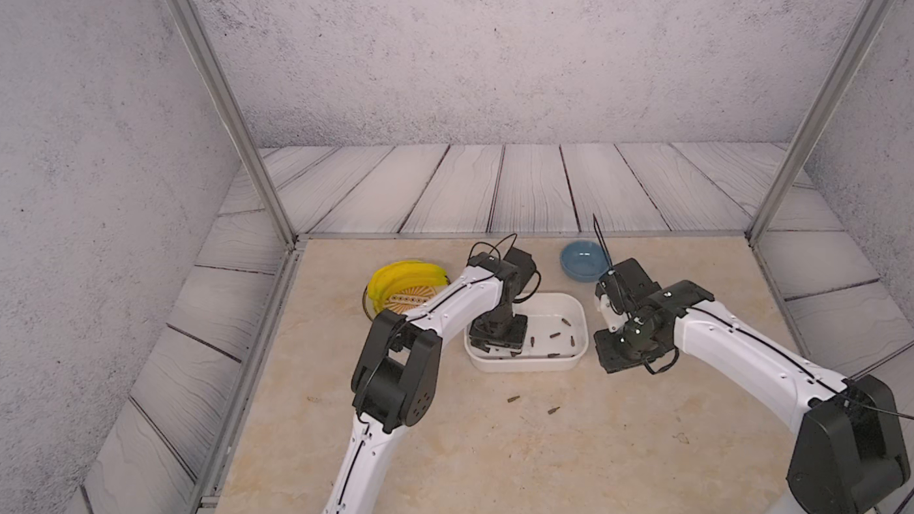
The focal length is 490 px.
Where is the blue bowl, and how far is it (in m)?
(579, 260), 1.165 m
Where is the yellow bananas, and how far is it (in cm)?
(388, 278), 107.8 cm
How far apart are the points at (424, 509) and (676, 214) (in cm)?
88.7
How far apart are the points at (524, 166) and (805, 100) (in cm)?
58.5
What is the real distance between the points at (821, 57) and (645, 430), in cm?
77.9
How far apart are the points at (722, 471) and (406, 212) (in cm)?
86.9
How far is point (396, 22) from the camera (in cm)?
88.9
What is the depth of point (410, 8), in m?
0.87
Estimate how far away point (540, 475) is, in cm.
85.7
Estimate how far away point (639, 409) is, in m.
0.94
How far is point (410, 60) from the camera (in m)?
0.94
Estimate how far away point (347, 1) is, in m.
0.86
